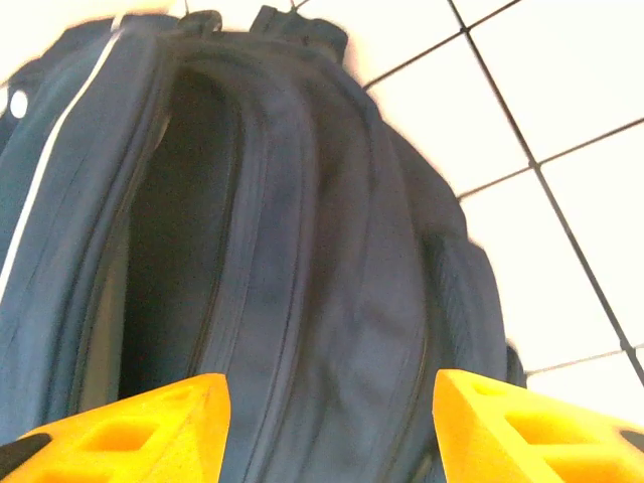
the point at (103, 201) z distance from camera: 13.2 centimetres.
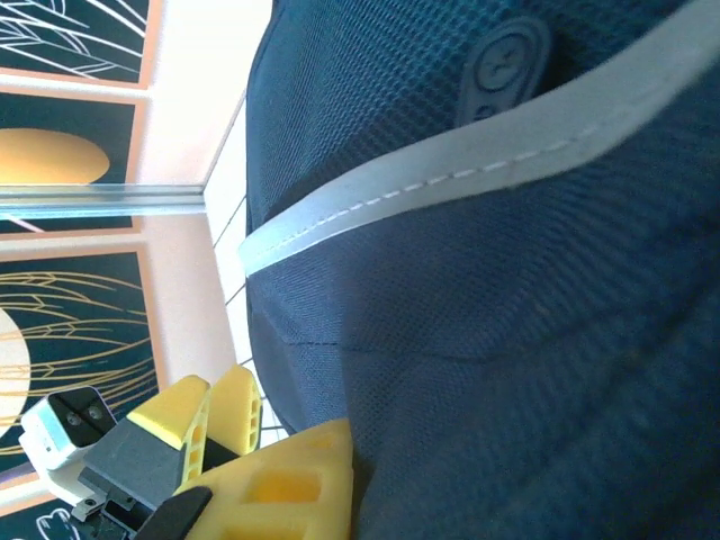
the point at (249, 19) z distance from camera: 47.1 centimetres.
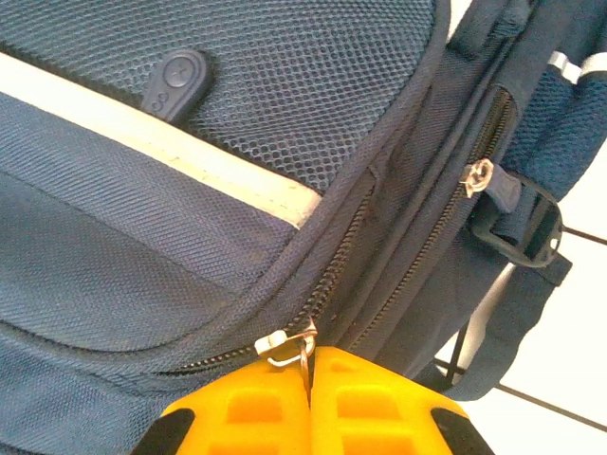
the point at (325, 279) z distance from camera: 8.5 centimetres.
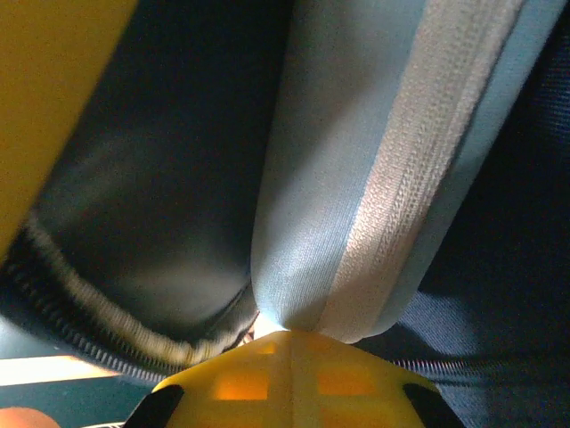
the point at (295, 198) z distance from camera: 8.3 centimetres.
